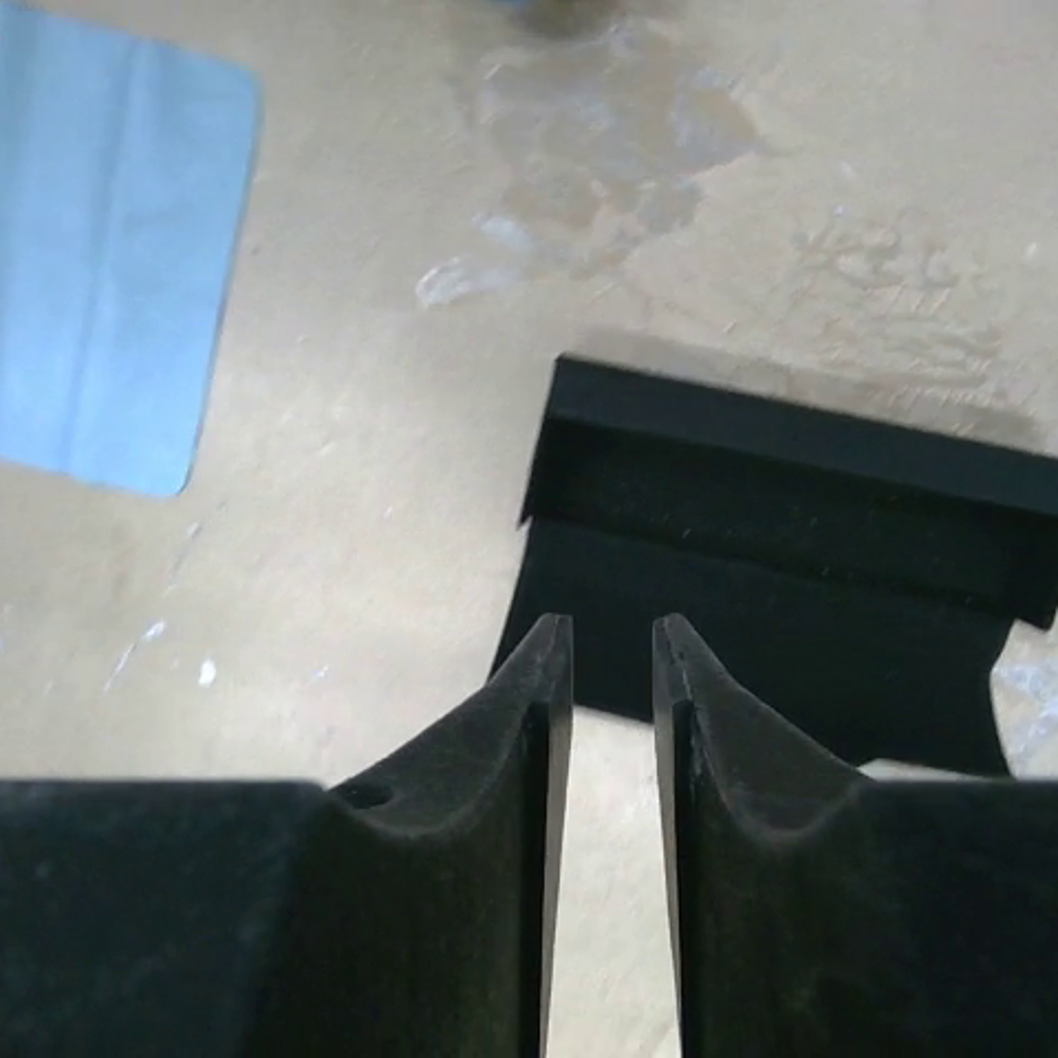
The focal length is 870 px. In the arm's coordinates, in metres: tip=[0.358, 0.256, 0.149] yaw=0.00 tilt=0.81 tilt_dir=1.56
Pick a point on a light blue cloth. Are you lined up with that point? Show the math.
Light blue cloth: at (78, 159)
Where the gripper would land if lowered vertically: (610, 554)
Gap right in the picture ≈ -0.163 m
Gap up in the picture ≈ 0.123 m
Picture right, in the arm's axes = (cos(yaw), sin(yaw)) = (cos(0.00), sin(0.00)) = (1.000, 0.000)
Picture up, in the arm's axes = (-sin(yaw), cos(yaw)) = (0.000, 1.000)
Move = gap right × picture right + gap up × picture up = -0.163 × (1.000, 0.000) + 0.123 × (0.000, 1.000) = (-0.163, 0.123) m
New position = tip + move = (0.358, 0.256) + (-0.163, 0.123) = (0.195, 0.379) m
Distance to move = √((-0.163)² + 0.123²) = 0.204 m
Lined up (within 0.02 m)? 0.204 ≥ 0.02, so no
